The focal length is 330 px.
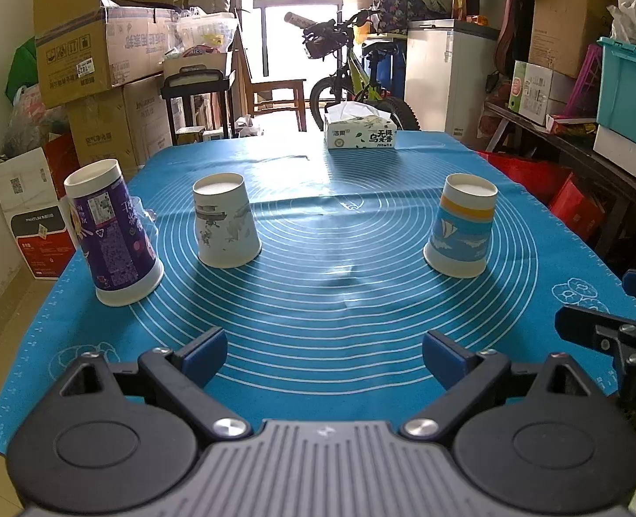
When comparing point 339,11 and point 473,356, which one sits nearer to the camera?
point 473,356

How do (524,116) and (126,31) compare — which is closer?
(126,31)

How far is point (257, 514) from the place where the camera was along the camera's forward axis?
0.126 feet

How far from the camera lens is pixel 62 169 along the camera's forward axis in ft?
2.552

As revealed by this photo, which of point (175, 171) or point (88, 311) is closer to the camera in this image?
point (88, 311)

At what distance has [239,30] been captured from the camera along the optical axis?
62.44 inches

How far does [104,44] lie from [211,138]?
45.5 cm

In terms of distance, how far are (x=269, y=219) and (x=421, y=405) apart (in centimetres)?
27.8

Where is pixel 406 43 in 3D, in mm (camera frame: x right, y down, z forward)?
(552, -1362, 1695)

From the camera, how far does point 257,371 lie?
0.225m

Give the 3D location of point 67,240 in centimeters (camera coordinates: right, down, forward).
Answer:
(-85.8, -5.6, 87.7)

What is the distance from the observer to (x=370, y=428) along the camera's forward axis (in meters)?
0.060

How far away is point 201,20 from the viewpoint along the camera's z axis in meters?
0.757

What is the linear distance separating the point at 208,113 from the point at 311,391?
5.300 ft

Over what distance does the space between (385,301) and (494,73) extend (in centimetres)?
150.9

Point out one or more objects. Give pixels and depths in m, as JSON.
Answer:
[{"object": "tabletop", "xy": [327, 328], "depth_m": 0.258}]

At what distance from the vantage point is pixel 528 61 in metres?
0.899

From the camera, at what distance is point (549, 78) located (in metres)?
0.763
